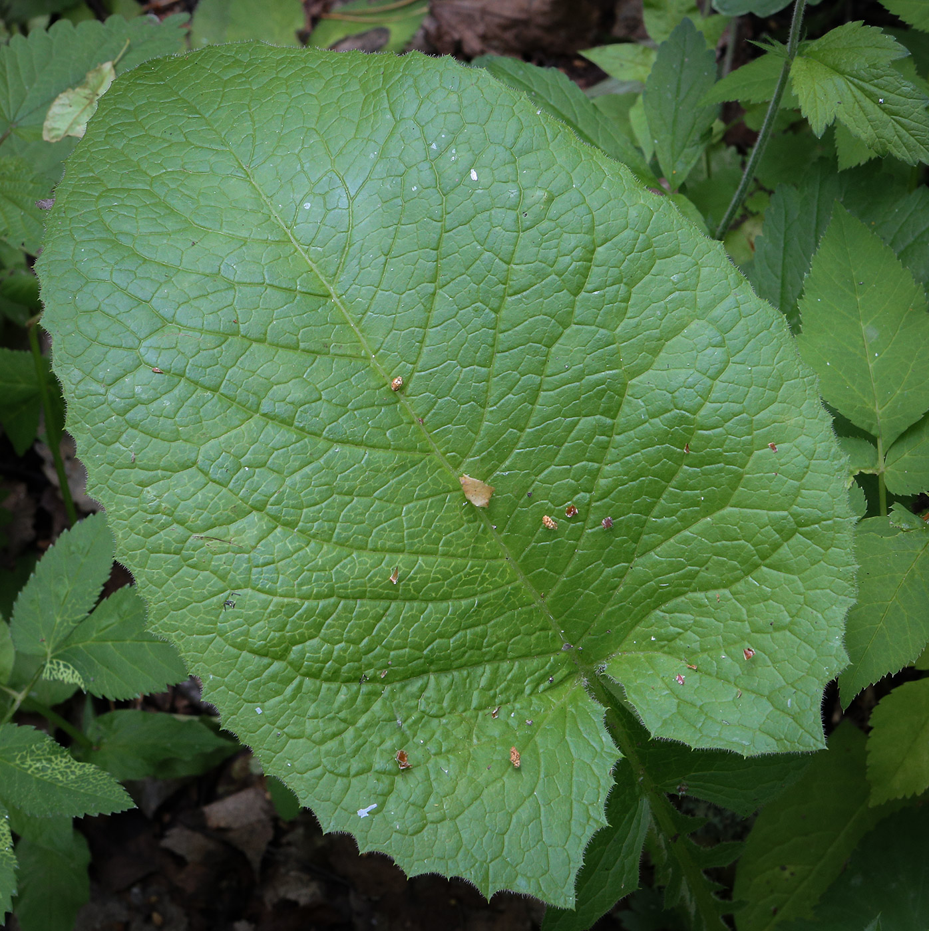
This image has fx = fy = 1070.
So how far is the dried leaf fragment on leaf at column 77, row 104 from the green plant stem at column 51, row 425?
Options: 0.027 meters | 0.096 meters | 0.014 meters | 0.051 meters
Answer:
0.096 meters
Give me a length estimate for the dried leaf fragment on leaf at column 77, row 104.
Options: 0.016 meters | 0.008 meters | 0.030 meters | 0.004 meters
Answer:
0.030 meters
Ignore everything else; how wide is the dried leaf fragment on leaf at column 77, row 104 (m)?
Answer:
0.011 meters.
